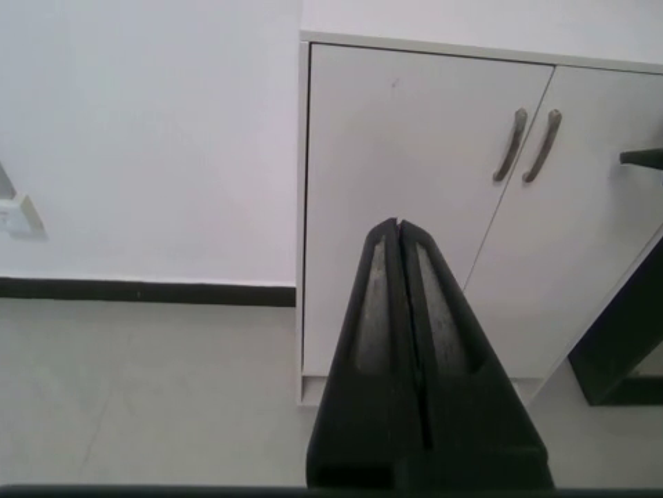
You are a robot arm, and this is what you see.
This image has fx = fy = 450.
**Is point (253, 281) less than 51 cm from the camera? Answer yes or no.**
No

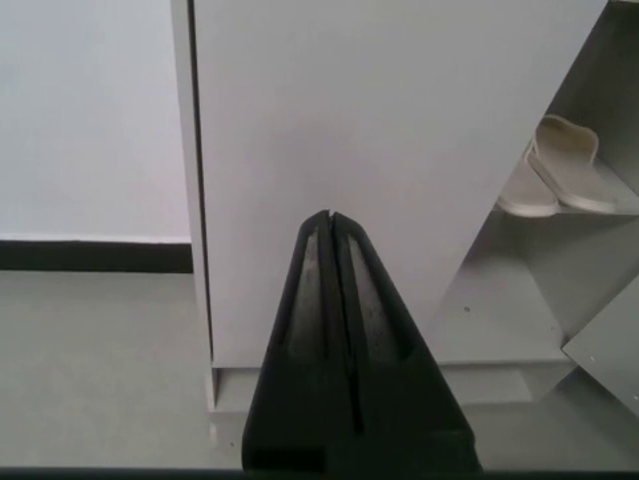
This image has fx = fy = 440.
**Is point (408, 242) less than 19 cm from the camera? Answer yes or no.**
No

